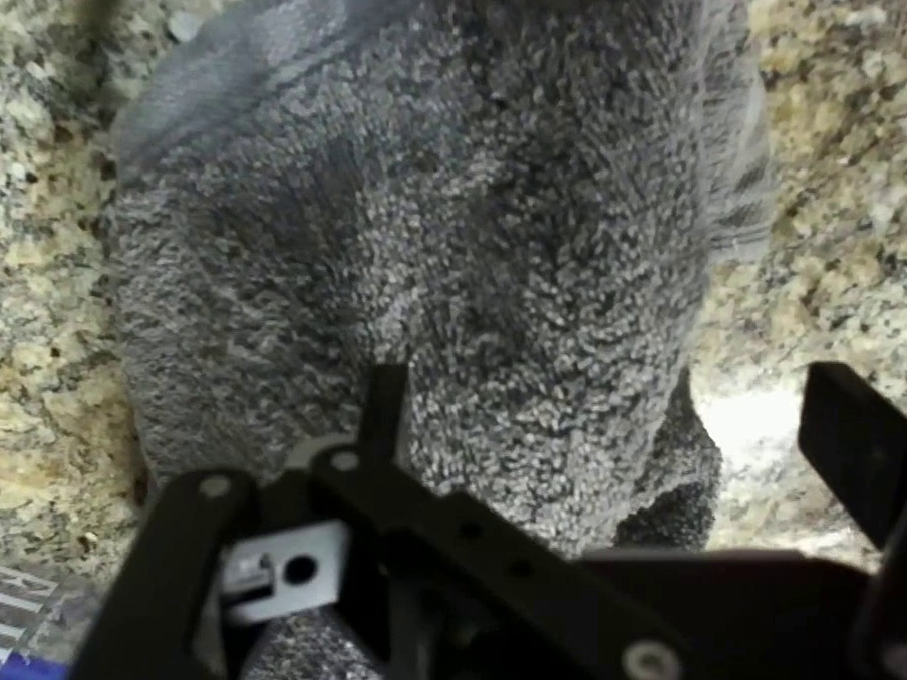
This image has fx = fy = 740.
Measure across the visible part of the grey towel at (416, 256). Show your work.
Actual size ~ 19.6 cm
Edges: (111, 256), (748, 256)
Size in the image = 748 - 111 = 637 px
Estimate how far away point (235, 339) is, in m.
0.188
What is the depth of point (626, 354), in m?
0.163
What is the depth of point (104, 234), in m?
0.251
